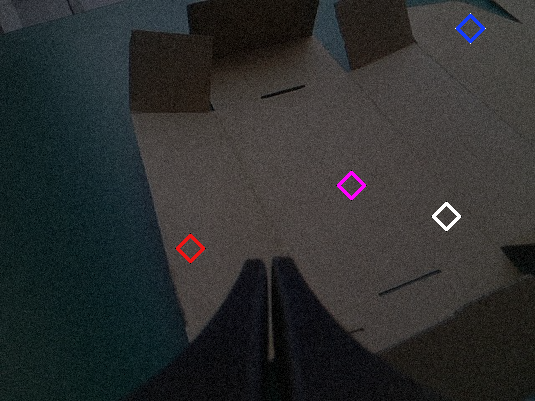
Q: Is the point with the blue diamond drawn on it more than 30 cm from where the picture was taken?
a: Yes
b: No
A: a
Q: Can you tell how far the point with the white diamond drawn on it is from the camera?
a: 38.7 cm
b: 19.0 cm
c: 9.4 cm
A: a
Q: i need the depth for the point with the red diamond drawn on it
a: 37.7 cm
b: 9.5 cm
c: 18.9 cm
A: a
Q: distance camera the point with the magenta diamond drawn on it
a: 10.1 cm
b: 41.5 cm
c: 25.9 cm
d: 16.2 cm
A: b
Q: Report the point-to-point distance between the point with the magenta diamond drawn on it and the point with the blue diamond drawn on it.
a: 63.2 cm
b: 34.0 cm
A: b
